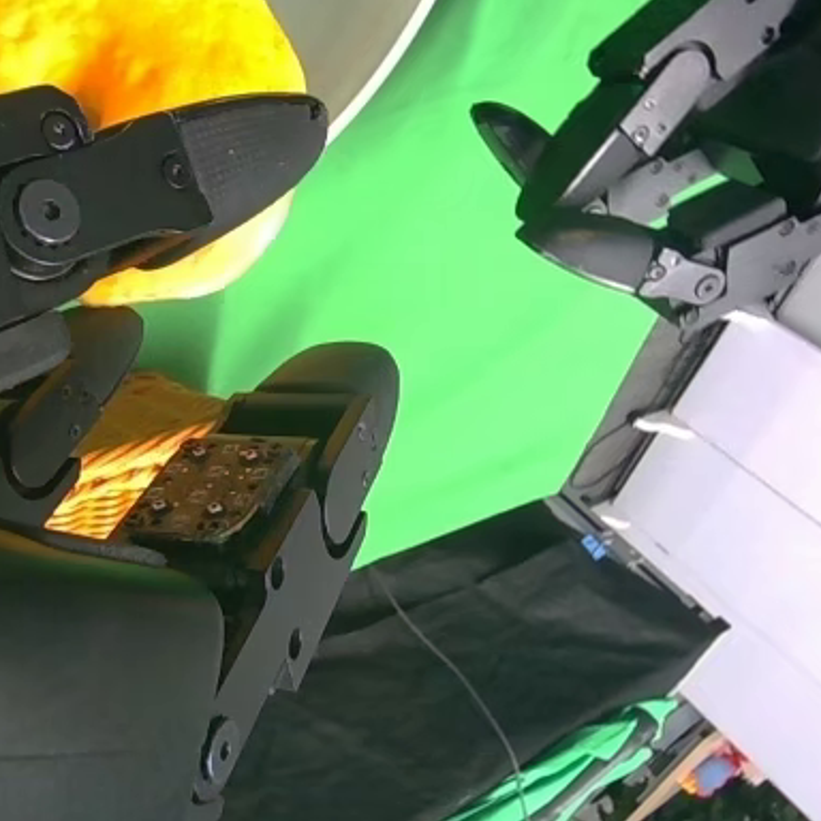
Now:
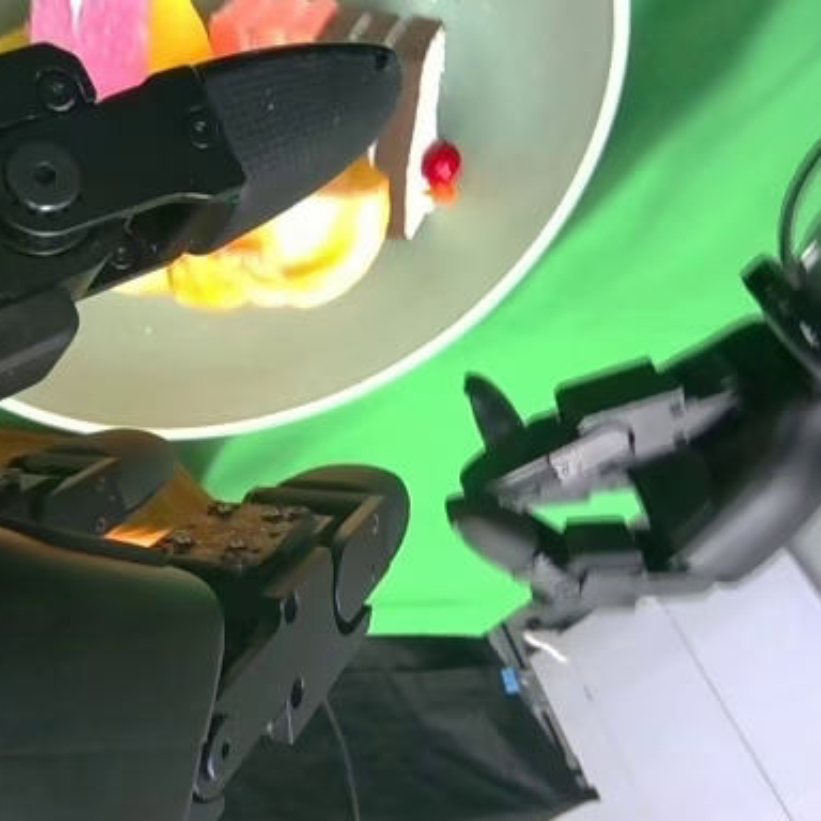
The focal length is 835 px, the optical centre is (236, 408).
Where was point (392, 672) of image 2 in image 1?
[476, 584]
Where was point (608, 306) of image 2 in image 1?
[568, 35]
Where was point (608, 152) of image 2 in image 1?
out of view
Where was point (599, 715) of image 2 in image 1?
[680, 563]
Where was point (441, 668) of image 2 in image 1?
[522, 560]
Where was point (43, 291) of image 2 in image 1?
on the gripper
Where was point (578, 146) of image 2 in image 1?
out of view
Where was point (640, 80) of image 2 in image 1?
out of view
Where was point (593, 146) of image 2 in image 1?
out of view
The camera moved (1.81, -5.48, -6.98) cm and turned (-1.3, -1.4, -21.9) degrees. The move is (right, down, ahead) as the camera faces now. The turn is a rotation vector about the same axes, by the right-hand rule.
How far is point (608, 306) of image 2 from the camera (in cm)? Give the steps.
Match in image 1: (568, 35)
Lens distortion: small
Without the rotation = (568, 35) rotated by (1.3, 1.4, 21.9) degrees = (716, 166)
Parallax in y = 166 - 306 = -140 px
Pixels from centre = 166 - 408 = -242 px
Depth = (focal length * move down - pixels from centre * move ahead) / parallax = (835 * (-5.48) - (-242) * (-6.98)) / (-140) = (-4575.8 - 1689.16) / (-140) = -6264.96 / (-140) = 44.7 cm
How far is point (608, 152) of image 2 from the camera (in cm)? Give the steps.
Match in image 1: out of view, so can't triangulate
Estimated depth ~ 35.8 cm
